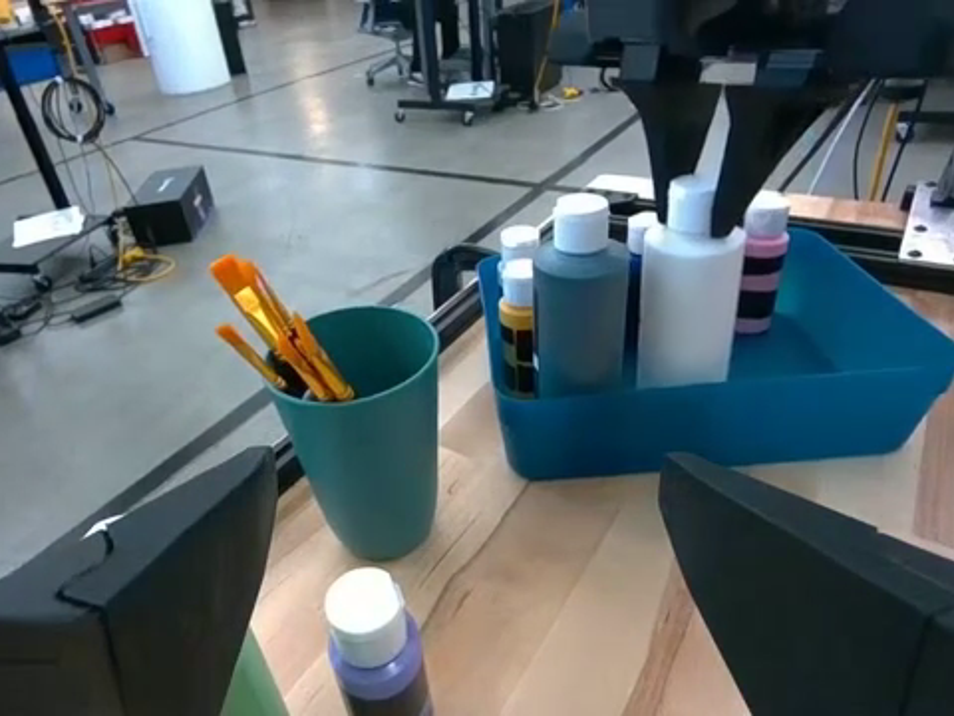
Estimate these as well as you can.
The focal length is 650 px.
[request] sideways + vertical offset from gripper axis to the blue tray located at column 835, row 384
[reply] 21.6 cm right, 7.1 cm down.
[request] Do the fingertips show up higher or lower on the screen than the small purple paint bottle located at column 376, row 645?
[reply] Higher.
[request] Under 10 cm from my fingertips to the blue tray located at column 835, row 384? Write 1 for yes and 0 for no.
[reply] 0
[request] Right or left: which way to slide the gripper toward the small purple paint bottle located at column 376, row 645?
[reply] Left.
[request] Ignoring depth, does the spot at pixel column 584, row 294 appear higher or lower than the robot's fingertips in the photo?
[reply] Higher.
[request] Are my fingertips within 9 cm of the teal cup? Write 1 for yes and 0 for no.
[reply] 0
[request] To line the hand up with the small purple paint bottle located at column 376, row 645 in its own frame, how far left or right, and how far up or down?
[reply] 2.2 cm left, 10.6 cm down.
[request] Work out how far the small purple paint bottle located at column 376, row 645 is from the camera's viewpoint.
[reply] 21.5 cm.
